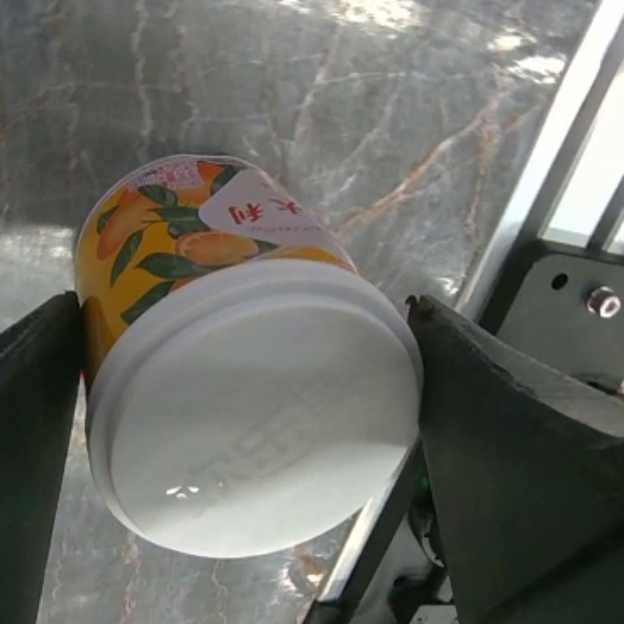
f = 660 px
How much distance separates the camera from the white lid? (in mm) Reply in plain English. The photo places the white lid at a depth of 115 millimetres.
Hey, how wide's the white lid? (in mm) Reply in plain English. From the image, the width of the white lid is estimated at 62 millimetres.
